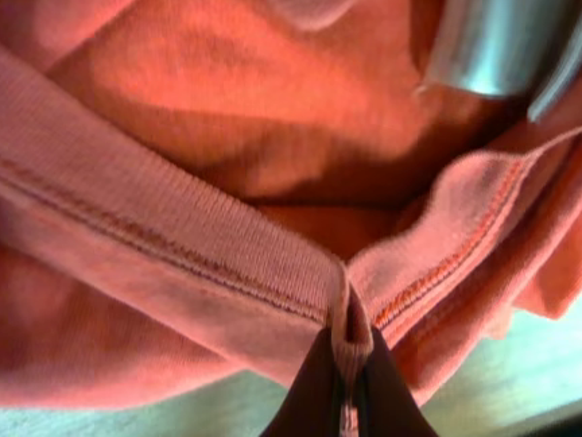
Q: sideways offset the cloth at pixel (x=208, y=193) vs gripper
1: left: 1.8in
2: right: 1.8in
A: 1: left: 1.8in
Q: How far into the scene is the cloth at pixel (x=208, y=193), counting from the camera?
1: 1.9in
2: 5.4in
3: 2.7in
4: 3.8in
A: 2: 5.4in
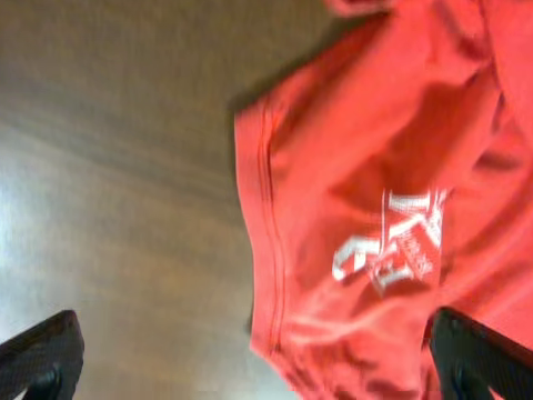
Q: sideways offset the red-orange cloth at pixel (x=425, y=150) vs gripper
1: left: 4.3in
2: right: 4.3in
A: 2: right: 4.3in
Q: How far into the scene is the red-orange cloth at pixel (x=425, y=150), counting from the camera?
1: 9.3in
2: 4.7in
A: 1: 9.3in
